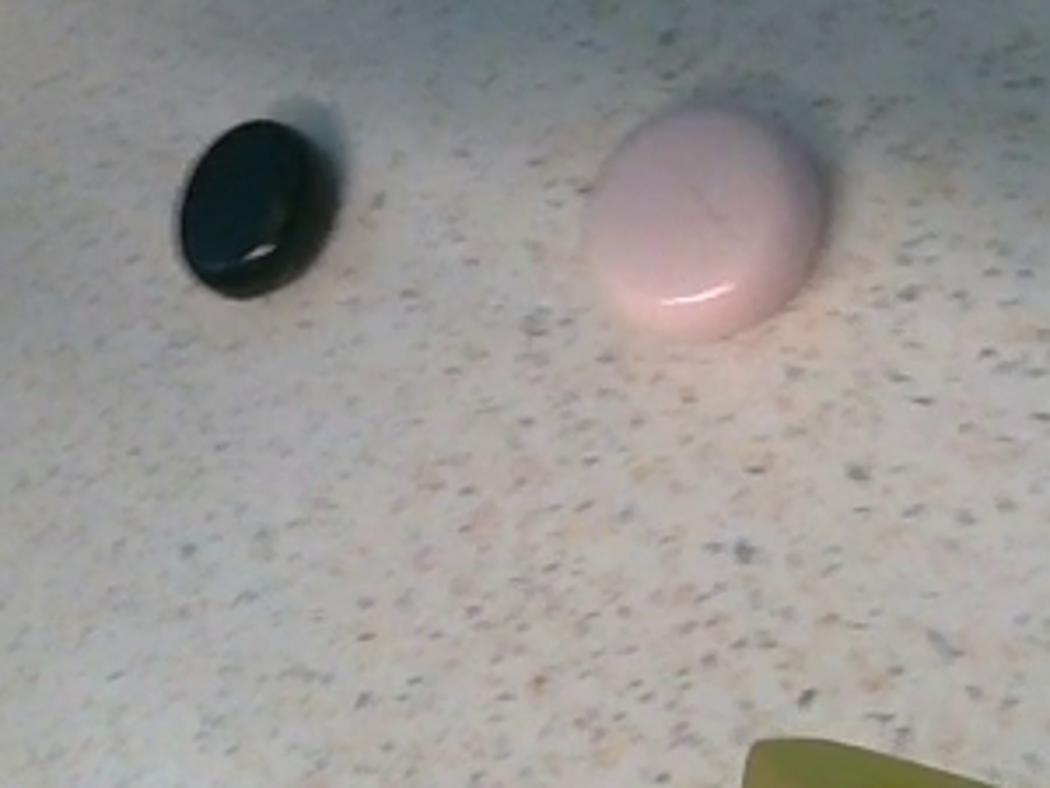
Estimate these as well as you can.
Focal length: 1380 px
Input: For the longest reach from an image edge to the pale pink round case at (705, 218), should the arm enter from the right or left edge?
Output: left
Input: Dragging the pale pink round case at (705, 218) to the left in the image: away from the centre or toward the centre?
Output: toward the centre
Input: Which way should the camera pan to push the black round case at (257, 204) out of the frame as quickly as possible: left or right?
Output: right
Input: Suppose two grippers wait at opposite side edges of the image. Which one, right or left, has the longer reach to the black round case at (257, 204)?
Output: right
